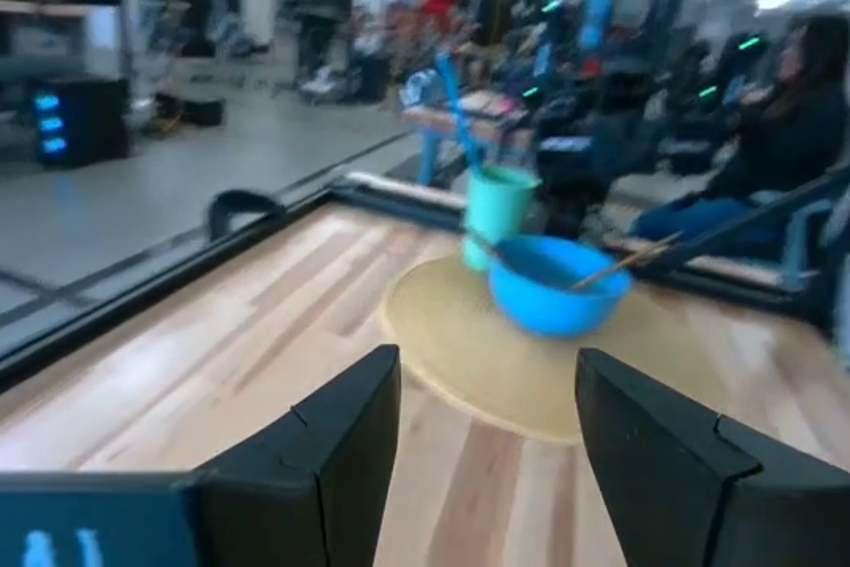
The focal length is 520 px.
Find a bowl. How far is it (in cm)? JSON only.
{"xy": [559, 312], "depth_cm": 54.9}
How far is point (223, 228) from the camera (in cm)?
73.2
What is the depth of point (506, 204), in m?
0.667
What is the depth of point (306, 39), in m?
5.650
